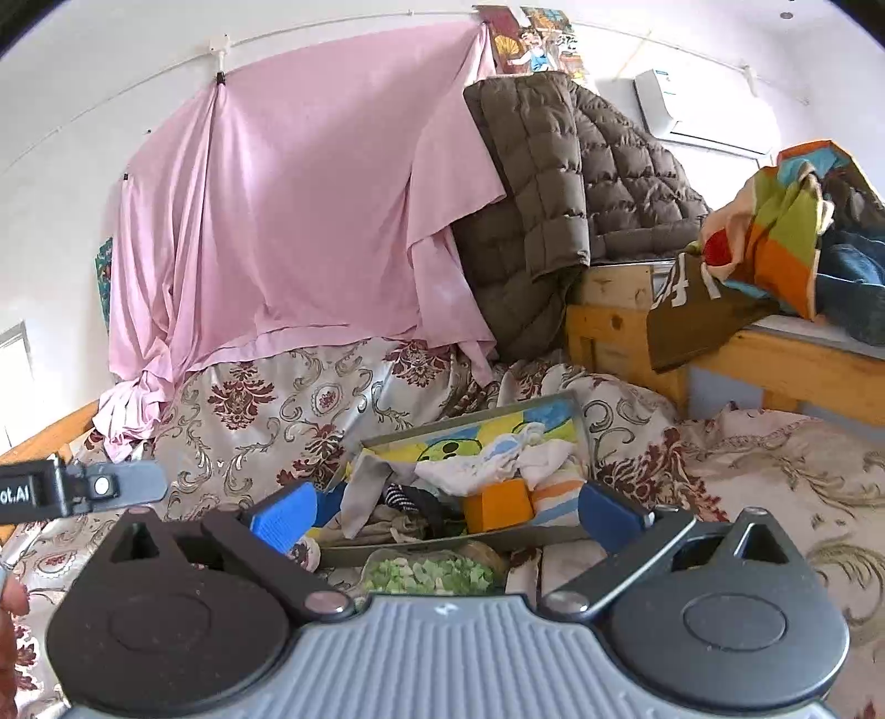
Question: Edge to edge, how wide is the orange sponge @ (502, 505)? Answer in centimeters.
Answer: Something like 4.1 cm.

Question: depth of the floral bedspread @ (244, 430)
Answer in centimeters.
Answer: That's 67.5 cm.

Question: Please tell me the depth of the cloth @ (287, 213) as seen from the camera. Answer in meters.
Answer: Around 1.006 m.

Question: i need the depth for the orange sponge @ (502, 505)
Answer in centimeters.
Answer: I'd say 34.9 cm.

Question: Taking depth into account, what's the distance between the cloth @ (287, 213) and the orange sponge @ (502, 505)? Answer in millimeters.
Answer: Around 1007 mm.

